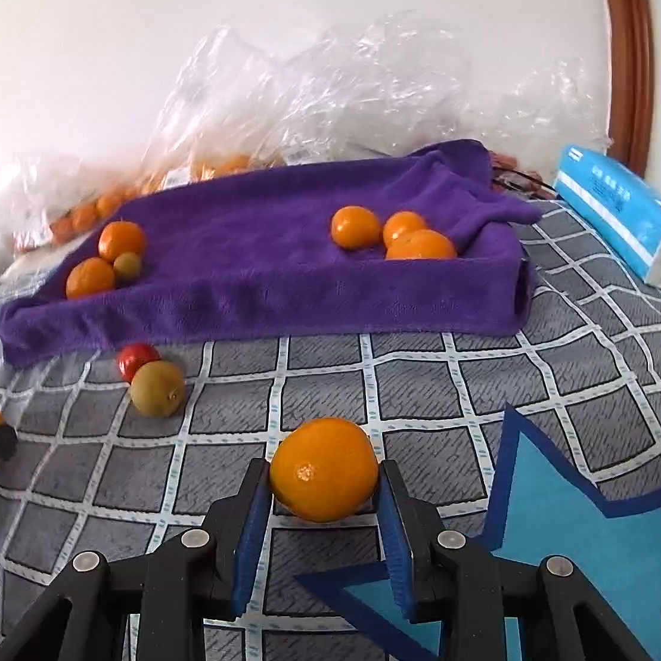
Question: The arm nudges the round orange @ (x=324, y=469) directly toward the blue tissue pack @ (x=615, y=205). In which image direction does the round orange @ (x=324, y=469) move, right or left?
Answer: right

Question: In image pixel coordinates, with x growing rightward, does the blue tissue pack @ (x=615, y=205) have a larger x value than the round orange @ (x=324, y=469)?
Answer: yes

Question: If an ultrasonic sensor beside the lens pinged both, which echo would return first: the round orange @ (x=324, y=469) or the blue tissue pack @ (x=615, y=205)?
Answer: the round orange

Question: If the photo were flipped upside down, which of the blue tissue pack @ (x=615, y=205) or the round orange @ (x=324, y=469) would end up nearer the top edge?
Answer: the round orange

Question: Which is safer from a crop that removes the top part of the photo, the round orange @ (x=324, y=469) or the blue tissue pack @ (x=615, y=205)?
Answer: the round orange

